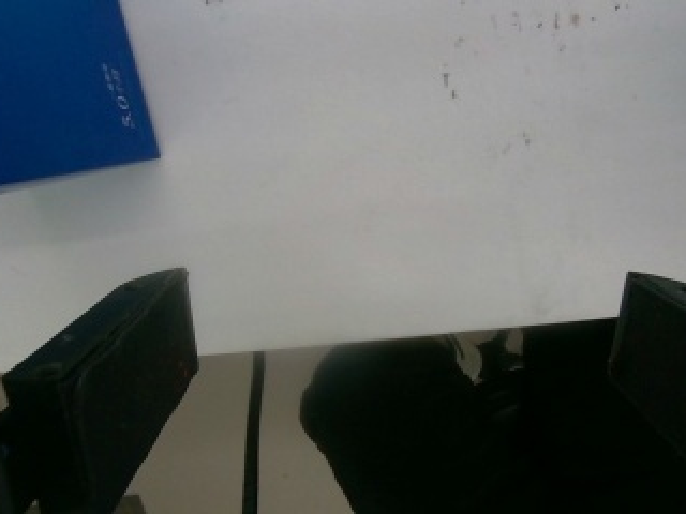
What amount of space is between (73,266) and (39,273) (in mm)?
27

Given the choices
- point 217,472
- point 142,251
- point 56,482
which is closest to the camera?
point 56,482

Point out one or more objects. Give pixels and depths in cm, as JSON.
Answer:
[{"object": "box", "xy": [7, 97], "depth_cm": 18.2}]

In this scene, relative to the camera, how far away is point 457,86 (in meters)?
0.270

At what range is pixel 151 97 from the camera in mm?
285

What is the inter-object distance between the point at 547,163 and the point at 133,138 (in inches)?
9.58

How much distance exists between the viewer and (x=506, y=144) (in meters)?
0.277

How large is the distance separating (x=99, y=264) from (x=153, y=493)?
1.147 meters

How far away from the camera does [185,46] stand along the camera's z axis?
0.901 ft

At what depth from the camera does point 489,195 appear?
0.288 metres

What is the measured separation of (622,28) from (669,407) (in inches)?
10.04

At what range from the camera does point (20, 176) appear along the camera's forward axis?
184 millimetres

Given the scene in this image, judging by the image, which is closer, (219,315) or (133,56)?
(133,56)

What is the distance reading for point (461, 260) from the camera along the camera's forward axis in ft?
0.988

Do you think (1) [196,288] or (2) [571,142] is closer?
(2) [571,142]

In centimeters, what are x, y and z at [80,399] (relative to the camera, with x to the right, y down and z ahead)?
(-3.4, 1.9, 6.2)

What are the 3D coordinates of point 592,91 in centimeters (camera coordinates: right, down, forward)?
(14.5, -9.6, 26.5)

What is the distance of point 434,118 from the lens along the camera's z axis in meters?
0.276
